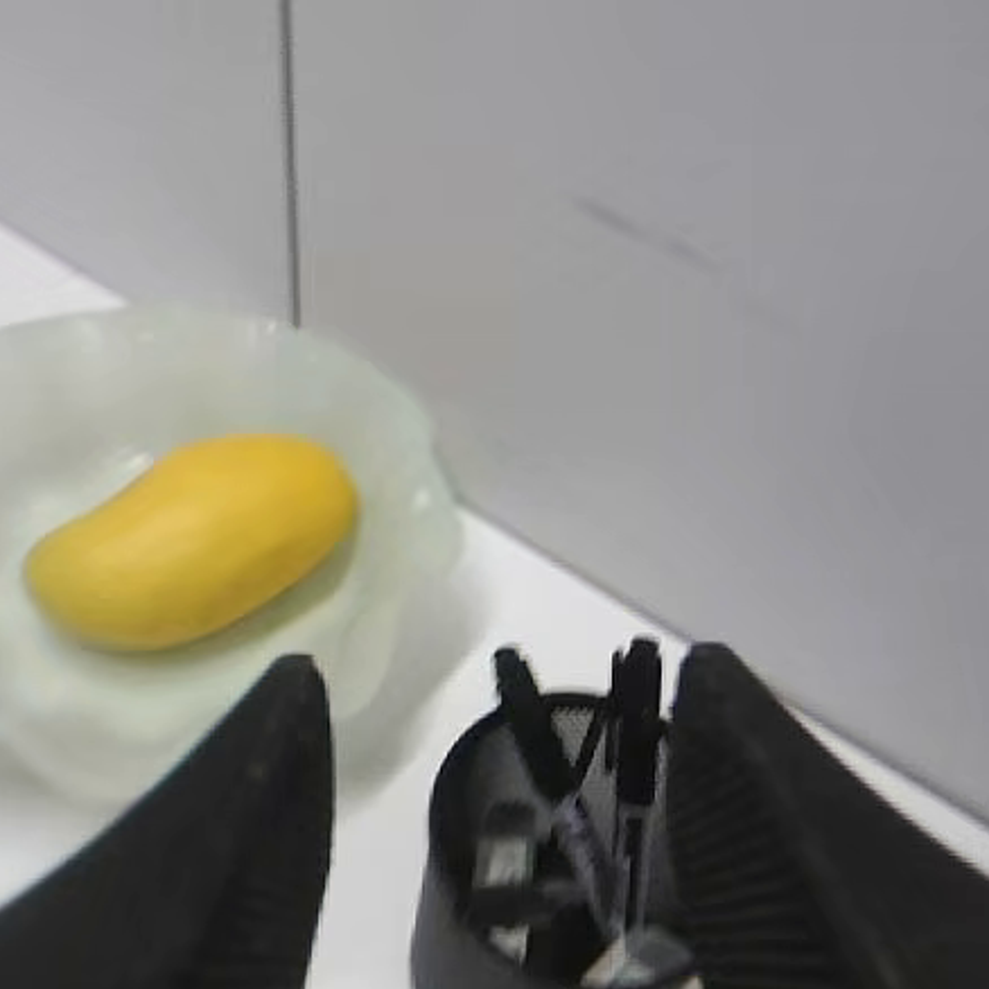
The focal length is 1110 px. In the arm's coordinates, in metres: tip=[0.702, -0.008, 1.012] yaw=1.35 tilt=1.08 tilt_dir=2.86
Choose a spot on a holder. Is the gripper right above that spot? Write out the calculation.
Holder: pixel (549, 915)
Where the gripper would land: below the image
Gap right in the image: about 0.027 m
Gap up in the image: about 0.026 m
Image right, in the arm's axes = (cos(yaw), sin(yaw)) = (cos(1.35), sin(1.35)) = (0.219, 0.976)
Image up, in the arm's axes = (-sin(yaw), cos(yaw)) = (-0.976, 0.219)
Move = gap right * image right + gap up * image up = 0.027 * (0.219, 0.976) + 0.026 * (-0.976, 0.219) = (-0.019, 0.032) m
Goal = tip + move = (0.702, -0.008) + (-0.019, 0.032) = (0.683, 0.024) m
Length of the move = sqrt((-0.019)^2 + 0.032^2) = 0.037 m
Lined up (within 0.02 m)? 0.037 >= 0.02, so no
